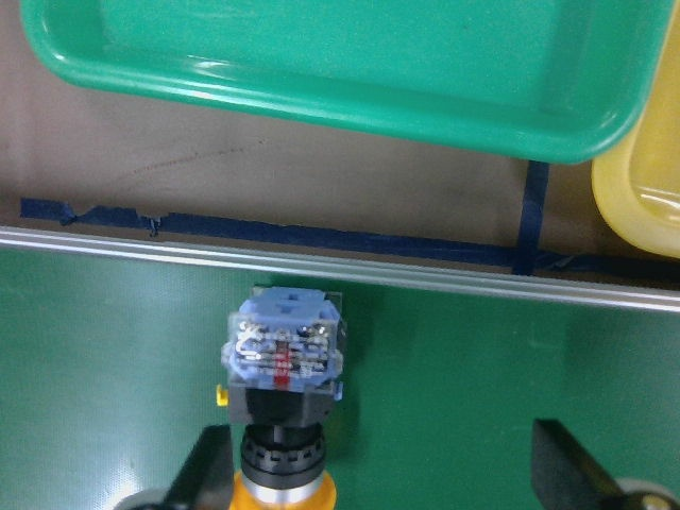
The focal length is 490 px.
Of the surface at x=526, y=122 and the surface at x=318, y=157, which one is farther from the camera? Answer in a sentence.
The surface at x=318, y=157 sits farther back.
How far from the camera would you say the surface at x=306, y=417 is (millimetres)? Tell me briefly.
Estimated at 152 mm.
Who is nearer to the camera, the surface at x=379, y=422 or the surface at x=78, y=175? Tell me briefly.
Going with the surface at x=379, y=422.
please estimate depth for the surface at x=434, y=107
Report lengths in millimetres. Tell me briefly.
Approximately 202 mm.
